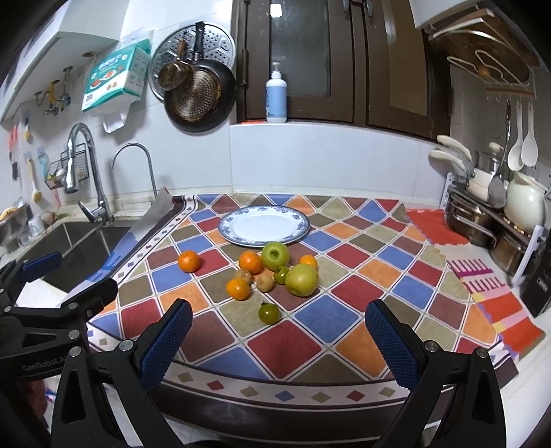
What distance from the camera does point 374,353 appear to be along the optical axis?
0.221 meters

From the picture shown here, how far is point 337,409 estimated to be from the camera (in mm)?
159

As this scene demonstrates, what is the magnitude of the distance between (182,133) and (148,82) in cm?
24.1

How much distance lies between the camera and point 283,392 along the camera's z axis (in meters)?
0.183

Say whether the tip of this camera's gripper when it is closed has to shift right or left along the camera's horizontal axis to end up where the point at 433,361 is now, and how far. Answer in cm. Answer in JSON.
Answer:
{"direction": "right", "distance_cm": 5.6}

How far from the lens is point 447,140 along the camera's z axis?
0.433 meters

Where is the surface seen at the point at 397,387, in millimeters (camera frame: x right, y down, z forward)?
(138, 173, 170)

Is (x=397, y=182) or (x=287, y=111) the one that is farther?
(x=397, y=182)

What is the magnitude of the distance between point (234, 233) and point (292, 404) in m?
0.378

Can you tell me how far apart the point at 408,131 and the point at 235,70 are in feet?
1.939

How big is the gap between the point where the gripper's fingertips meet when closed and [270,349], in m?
0.149

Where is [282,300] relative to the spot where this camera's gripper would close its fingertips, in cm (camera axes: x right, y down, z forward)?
(0.5, 6.0, 18.3)

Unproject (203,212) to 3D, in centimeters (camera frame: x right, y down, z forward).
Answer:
(-22.5, -7.5, 61.0)

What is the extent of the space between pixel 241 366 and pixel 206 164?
56.7 cm

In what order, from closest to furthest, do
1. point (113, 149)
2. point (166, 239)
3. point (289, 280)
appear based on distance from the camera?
point (289, 280), point (166, 239), point (113, 149)

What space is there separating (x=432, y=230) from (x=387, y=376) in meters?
0.496

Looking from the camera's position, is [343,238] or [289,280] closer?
[289,280]

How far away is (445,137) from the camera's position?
436 mm

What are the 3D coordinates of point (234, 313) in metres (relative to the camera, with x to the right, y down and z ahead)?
(-0.063, 0.110, 0.288)

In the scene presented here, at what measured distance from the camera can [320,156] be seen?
0.574m

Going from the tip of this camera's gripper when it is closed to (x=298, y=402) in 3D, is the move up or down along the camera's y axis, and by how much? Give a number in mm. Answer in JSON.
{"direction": "down", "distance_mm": 136}

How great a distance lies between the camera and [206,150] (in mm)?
578

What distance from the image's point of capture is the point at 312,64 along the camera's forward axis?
1.635 feet

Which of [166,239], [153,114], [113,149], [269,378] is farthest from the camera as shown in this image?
[113,149]

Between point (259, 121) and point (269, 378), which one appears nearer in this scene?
point (269, 378)

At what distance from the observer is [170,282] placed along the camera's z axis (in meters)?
0.340

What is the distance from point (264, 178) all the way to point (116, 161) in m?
0.581
